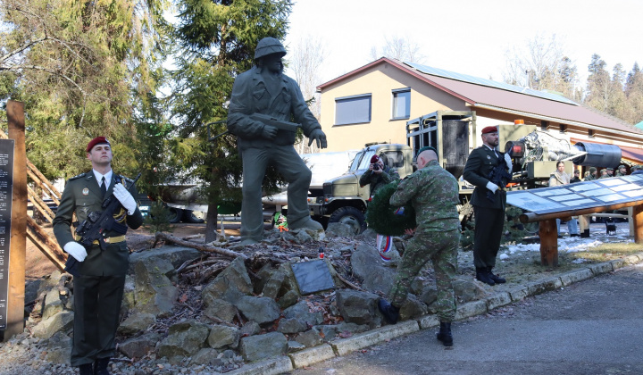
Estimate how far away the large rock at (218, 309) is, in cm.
498.0
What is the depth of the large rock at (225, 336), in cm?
452.7
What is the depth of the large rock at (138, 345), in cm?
452.7
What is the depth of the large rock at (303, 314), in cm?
514.1
